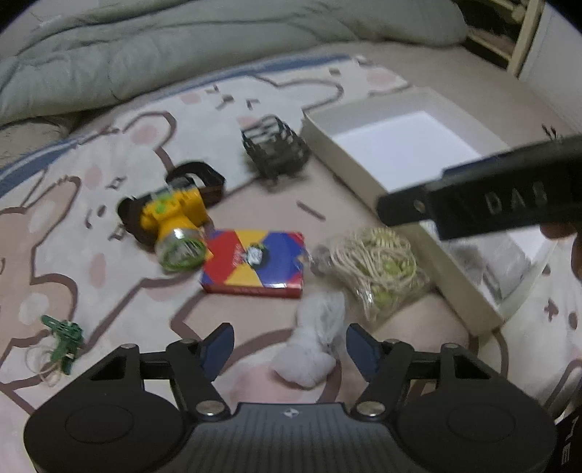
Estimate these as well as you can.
At what distance from the camera does the spot at (389, 138) appear?
A) 22.1 centimeters
B) 35.2 centimeters
C) 8.7 centimeters
D) 13.9 centimeters
Answer:
B
Quick check: how far is the spot at (375, 216) from the spot at (393, 253)?
A) 13.5 centimeters
B) 6.9 centimeters
Answer:
B
Give the depth of the spot at (393, 253) relative to the camera.
A) 23.1 centimeters
B) 47.5 centimeters
Answer:
A
Could you estimate how far the spot at (368, 218) is from the camera?
A) 13.4 centimeters
B) 3.0 centimeters
C) 6.3 centimeters
D) 28.4 centimeters
Answer:
D
The spot at (133, 373) and the spot at (375, 216): which is further from the camera?
A) the spot at (133, 373)
B) the spot at (375, 216)
Answer:
B
If you measured straight from the spot at (368, 218) to the spot at (208, 326) with a ruler, what would you get?
A) 106.4 centimeters
B) 60.6 centimeters
C) 34.5 centimeters
D) 19.6 centimeters
Answer:
D
The spot at (386, 238): less than 30 centimeters from camera?
A) No
B) Yes
Answer:
B
